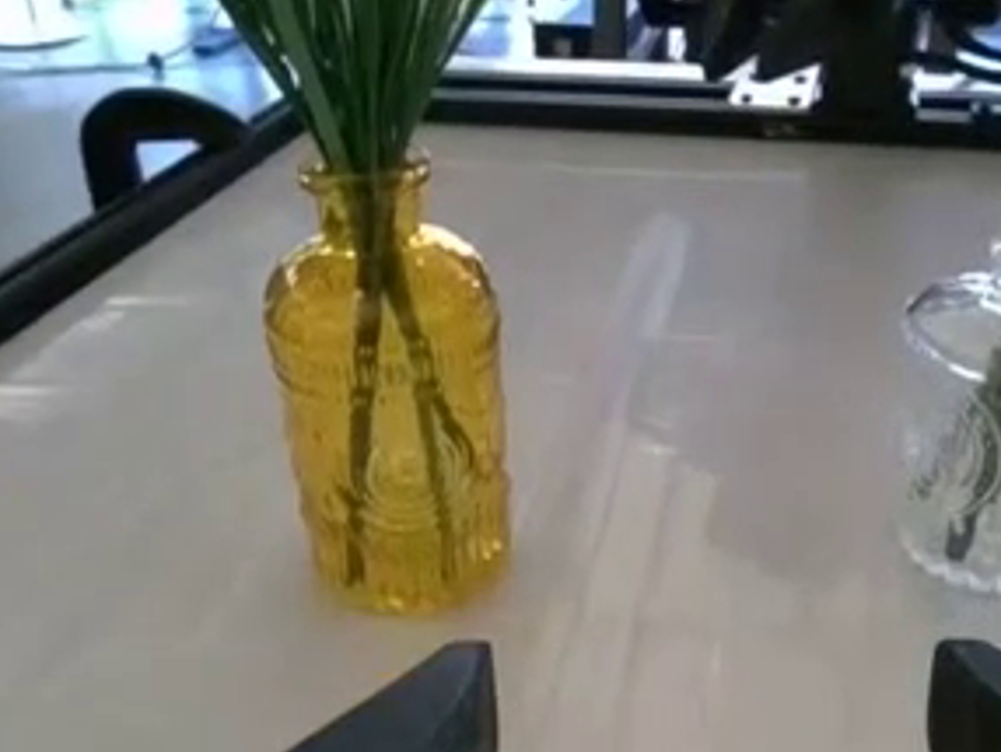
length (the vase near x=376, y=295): 5 in
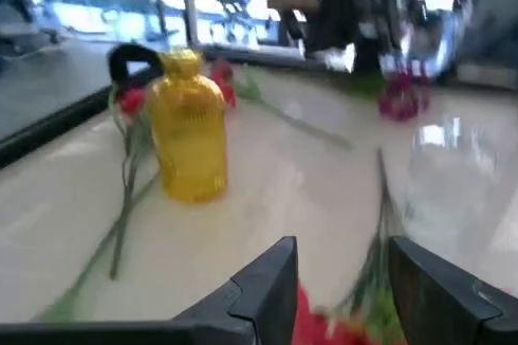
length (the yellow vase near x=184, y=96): 5 in
